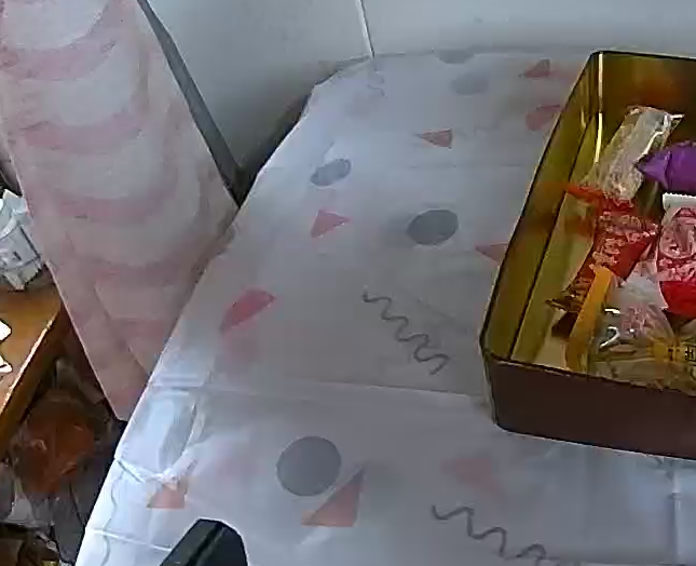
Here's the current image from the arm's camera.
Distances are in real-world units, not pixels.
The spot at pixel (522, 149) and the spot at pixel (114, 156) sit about 29 cm from each other.
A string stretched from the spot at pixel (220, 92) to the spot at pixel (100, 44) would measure 27 cm.
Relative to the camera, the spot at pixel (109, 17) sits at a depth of 42 cm.
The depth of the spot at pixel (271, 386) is 35 cm.
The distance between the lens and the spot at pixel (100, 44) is 41 cm.
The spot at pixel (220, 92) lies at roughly 68 cm from the camera.
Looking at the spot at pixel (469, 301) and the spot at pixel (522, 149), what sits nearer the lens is the spot at pixel (469, 301).
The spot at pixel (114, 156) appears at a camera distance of 45 cm.
